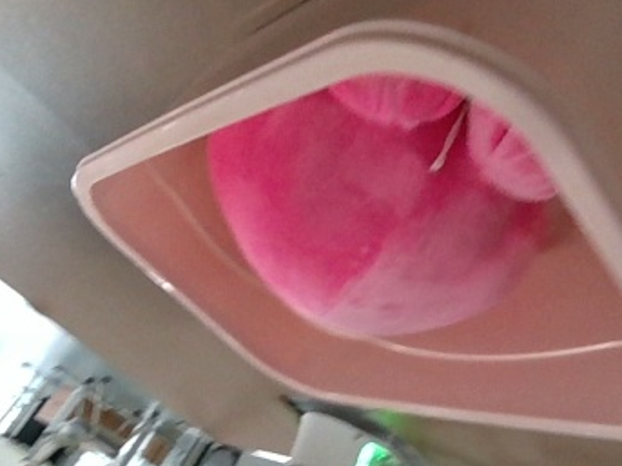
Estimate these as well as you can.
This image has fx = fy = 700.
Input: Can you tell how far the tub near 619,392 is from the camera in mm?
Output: 332
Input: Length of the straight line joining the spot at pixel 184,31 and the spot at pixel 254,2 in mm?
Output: 77
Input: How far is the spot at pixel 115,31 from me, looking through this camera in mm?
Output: 540
